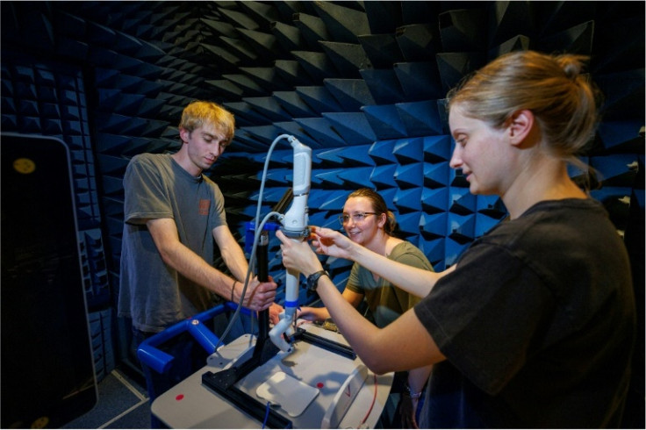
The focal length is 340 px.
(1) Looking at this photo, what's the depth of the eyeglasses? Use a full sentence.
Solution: The eyeglasses appears at a camera distance of 52.2 inches.
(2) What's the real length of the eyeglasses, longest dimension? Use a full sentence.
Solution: Along its longest axis, the eyeglasses measures 5.8 inches.
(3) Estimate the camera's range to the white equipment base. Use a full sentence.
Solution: The camera sees the white equipment base at a depth of 30.8 inches.
